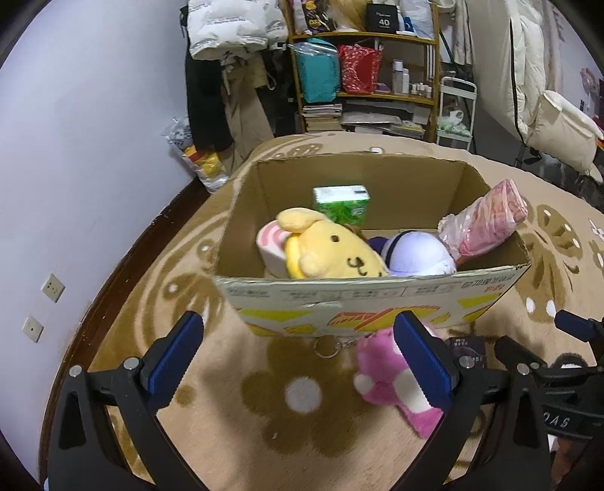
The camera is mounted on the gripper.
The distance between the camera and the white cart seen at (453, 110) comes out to 83 cm.
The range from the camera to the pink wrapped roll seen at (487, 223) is 15 cm.
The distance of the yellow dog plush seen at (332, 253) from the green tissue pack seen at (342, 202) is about 8 cm.
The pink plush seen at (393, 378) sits 15 cm from the camera.
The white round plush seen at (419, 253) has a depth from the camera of 17 cm.
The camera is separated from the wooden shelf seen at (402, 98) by 87 cm.
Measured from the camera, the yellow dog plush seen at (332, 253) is 16 cm away.
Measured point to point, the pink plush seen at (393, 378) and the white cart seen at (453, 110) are 126 cm apart.
